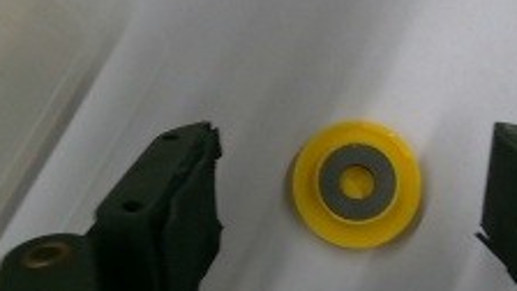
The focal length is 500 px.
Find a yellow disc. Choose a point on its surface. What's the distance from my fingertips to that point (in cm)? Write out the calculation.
Where the fingertips would meet: pixel (363, 168), depth: about 11.2 cm
Yellow disc: pixel (349, 234), depth: about 11.6 cm
Ahead = object depth - fingertip depth = 11.6 - 11.2 = 0.4 cm
Right of the fingertips: about -0.3 cm
Down from the fingertips: about 1.5 cm
Total distance = sqrt(ahead^2 + right^2 + down^2) = sqrt(0.4^2 + (-0.3)^2 + 1.5^2) = 1.6 cm
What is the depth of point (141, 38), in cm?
13.1
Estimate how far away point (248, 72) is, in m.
0.13
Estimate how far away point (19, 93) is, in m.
0.13
